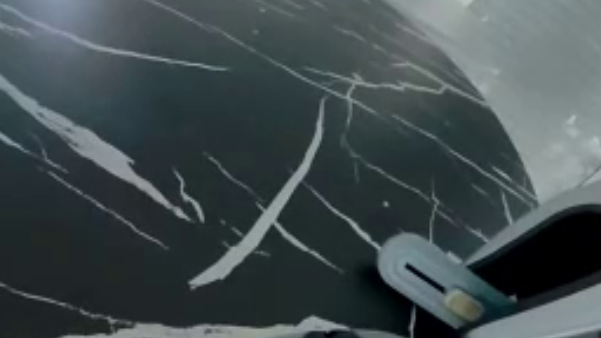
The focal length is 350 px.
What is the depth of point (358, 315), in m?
0.164
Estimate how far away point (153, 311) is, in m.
0.126
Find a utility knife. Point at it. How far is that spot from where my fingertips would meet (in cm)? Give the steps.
Where the fingertips would meet: at (352, 326), depth ≈ 11.0 cm
Utility knife: at (433, 273), depth ≈ 17.0 cm
Ahead = object depth - fingertip depth = 17.0 - 11.0 = 6.0 cm
Right of the fingertips ≈ 4.5 cm
Down from the fingertips ≈ 0.2 cm
Total distance = √(ahead² + right² + down²) = √(6.0² + 4.5² + 0.2²) = 7.5 cm
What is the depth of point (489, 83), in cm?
60.7
